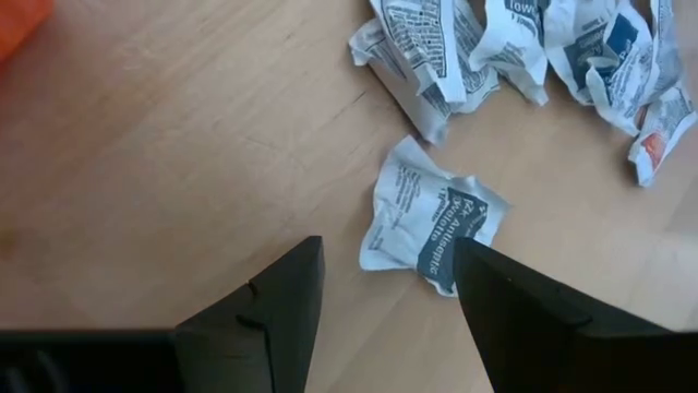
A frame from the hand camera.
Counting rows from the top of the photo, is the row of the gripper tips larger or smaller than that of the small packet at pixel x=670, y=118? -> The row number is larger for the gripper tips.
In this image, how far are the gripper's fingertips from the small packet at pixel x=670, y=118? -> 16.8 centimetres, roughly.
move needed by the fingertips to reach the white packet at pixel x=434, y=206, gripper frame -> Head 1.8 centimetres to the right, 1.1 centimetres up and 1.5 centimetres forward.
